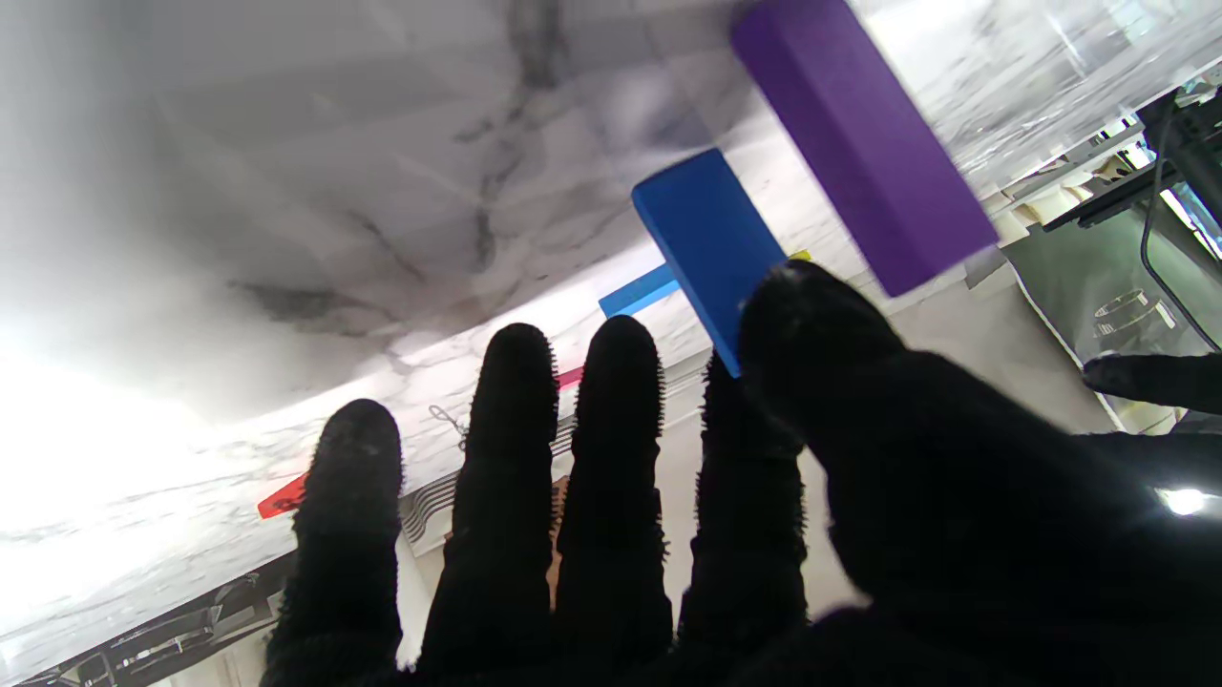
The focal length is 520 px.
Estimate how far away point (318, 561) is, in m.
0.094
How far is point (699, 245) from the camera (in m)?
0.093
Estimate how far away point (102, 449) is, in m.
0.099
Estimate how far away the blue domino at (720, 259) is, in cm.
9.4
